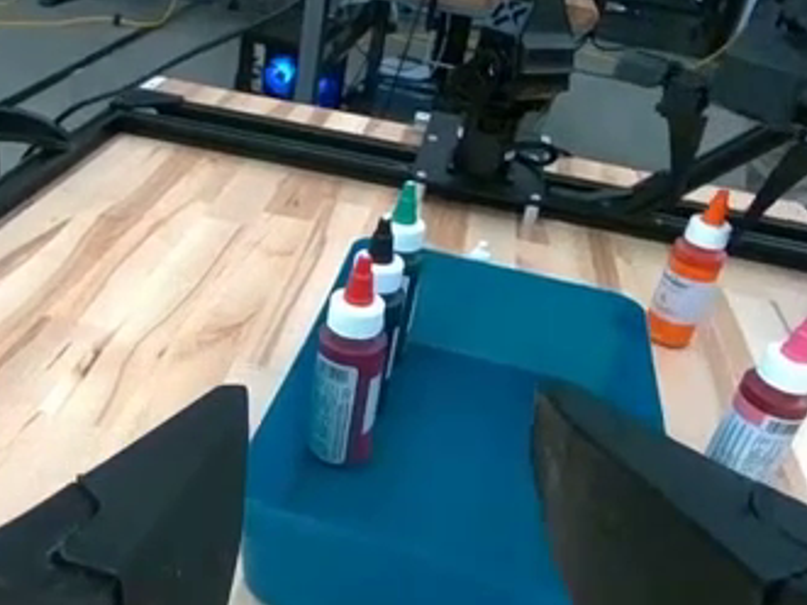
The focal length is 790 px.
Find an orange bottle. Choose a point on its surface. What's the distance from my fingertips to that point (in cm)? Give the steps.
Where the fingertips would meet: pixel (397, 423), depth ≈ 11.0 cm
Orange bottle: pixel (686, 291), depth ≈ 56.2 cm
Forward = object depth - fingertip depth = 56.2 - 11.0 = 45.2 cm
Right of the fingertips ≈ 24.8 cm
Down from the fingertips ≈ -1.5 cm
Distance = √(forward² + right² + down²) = √(45.2² + 24.8² + (-1.5)²) = 51.6 cm
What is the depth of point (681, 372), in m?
0.56
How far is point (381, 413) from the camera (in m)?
0.48
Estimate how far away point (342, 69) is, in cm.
268.6
